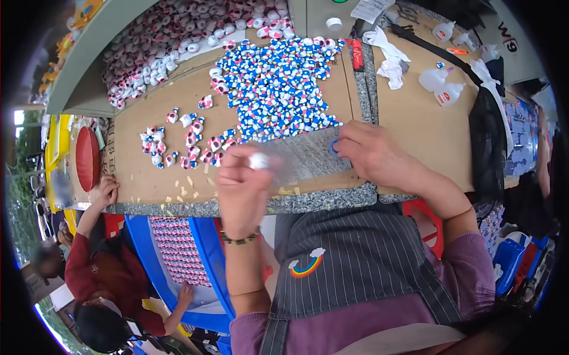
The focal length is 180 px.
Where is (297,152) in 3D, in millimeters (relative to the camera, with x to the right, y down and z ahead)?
(18, -43, 298)

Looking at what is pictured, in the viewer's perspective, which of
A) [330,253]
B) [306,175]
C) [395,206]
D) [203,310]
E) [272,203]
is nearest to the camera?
[330,253]

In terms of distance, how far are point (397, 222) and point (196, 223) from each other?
0.541 m

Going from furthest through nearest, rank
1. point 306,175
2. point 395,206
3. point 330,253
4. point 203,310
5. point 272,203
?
point 203,310, point 395,206, point 272,203, point 306,175, point 330,253

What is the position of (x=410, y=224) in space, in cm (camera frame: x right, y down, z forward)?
(19.6, 7.5, 23.4)

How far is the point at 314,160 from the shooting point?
296 millimetres

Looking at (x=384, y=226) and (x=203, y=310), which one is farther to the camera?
(x=203, y=310)

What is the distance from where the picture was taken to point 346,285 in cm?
18.6

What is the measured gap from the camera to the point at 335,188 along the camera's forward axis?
32.5cm

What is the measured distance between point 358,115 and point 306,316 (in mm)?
330

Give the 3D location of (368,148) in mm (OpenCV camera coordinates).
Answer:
(101, -36, 207)

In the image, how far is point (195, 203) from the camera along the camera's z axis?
36.1 centimetres

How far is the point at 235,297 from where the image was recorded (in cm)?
31.2

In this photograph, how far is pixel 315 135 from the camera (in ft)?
0.958

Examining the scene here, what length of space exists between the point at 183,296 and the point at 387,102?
1051mm

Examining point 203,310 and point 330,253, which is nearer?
point 330,253

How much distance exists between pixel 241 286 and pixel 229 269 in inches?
2.06

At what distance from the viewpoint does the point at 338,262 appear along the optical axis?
0.220 m

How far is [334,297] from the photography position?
18.3 centimetres

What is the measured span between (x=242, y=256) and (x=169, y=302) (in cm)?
81.1

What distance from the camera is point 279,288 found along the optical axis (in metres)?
0.247

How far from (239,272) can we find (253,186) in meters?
0.186
